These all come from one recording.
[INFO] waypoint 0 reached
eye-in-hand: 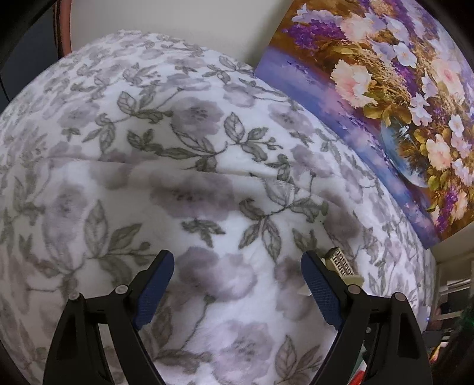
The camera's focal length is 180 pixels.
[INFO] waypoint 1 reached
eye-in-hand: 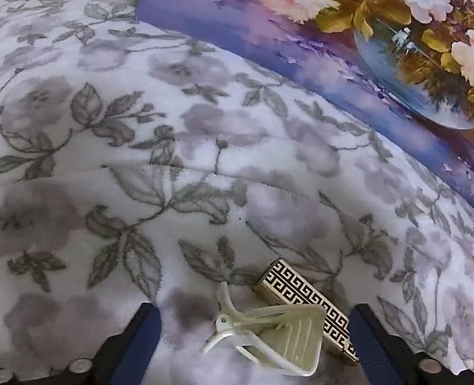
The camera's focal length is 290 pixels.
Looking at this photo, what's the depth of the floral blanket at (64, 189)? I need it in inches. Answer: 5.7
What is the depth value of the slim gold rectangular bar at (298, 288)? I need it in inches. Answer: 6.0
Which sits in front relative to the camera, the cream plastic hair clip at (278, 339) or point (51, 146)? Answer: cream plastic hair clip at (278, 339)
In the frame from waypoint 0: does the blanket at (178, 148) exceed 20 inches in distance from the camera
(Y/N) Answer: N
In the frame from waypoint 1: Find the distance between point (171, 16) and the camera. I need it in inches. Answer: 10.6
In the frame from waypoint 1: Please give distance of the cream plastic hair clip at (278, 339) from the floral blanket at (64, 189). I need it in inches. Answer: 5.4
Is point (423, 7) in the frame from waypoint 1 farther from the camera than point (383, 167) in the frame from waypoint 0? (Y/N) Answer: N
